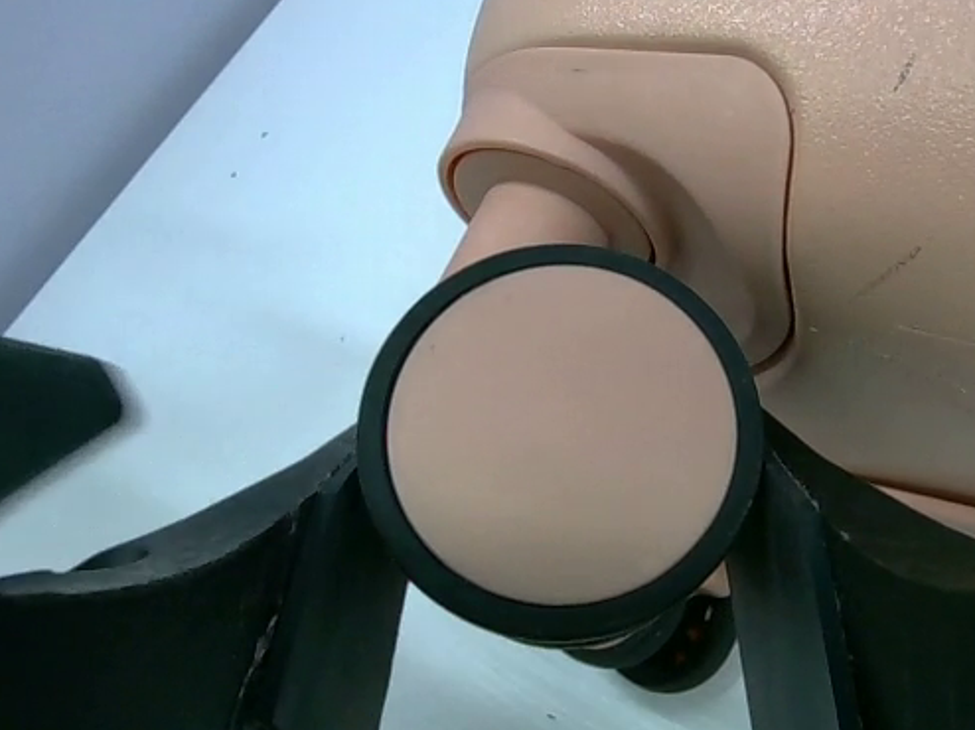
the wheel located at (x=561, y=419) aperture needed (mm) = 54
